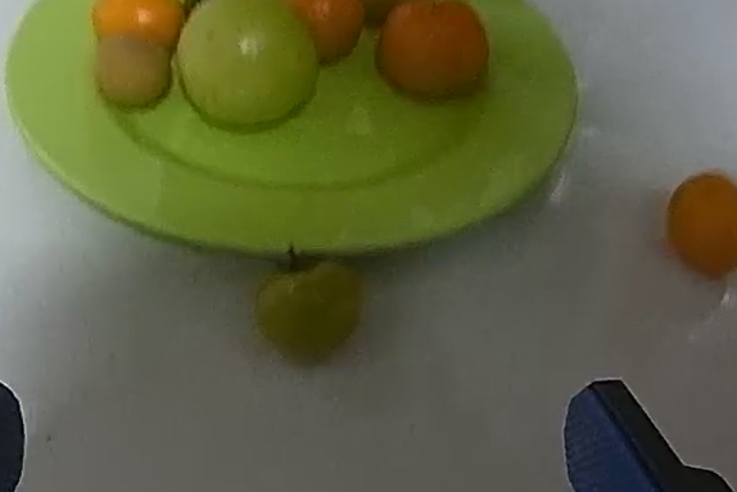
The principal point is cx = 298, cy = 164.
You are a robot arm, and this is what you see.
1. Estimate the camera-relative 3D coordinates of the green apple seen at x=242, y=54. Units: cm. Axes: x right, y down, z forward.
(-1.7, -4.0, 26.3)
